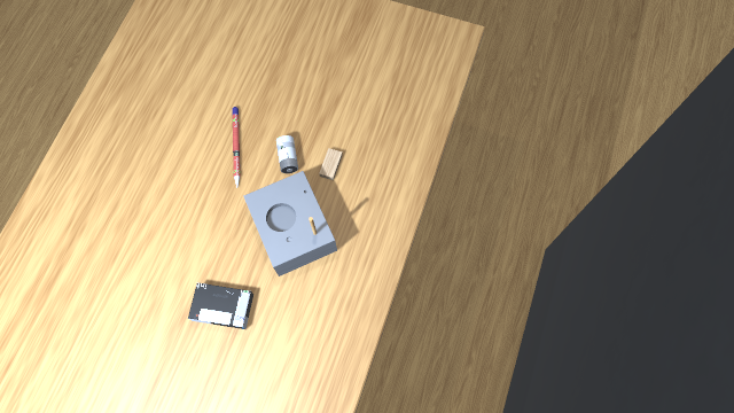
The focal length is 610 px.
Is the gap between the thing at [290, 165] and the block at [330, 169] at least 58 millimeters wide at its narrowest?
no
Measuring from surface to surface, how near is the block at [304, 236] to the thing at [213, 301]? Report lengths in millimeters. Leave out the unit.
41
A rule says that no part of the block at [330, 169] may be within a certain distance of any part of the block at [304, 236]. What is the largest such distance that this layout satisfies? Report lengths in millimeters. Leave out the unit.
22
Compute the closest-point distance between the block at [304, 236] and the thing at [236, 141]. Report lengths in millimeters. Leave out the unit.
36
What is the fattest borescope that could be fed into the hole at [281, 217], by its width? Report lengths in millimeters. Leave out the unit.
41
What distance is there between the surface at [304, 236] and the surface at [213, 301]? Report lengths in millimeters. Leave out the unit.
148
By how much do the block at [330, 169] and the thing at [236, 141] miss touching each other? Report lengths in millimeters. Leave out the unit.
116
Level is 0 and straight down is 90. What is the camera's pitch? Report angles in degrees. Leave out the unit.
70
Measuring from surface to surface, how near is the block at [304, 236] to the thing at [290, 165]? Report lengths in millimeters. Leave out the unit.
23
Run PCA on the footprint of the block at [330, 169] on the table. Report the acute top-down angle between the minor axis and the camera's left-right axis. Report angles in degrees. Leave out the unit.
20
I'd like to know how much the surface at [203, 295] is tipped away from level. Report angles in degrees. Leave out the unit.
0
